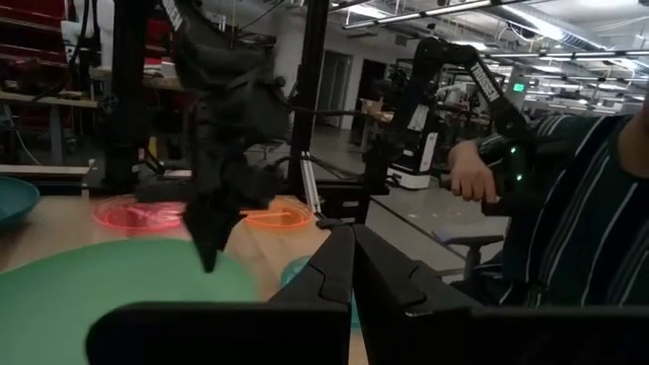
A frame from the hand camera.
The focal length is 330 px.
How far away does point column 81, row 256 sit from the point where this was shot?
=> 39.7cm
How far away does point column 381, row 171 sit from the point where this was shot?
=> 89.6cm
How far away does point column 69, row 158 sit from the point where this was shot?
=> 280.7cm
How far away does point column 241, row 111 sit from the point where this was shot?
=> 33.9cm
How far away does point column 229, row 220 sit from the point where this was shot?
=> 38.5cm
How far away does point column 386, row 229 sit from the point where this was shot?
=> 281.4cm
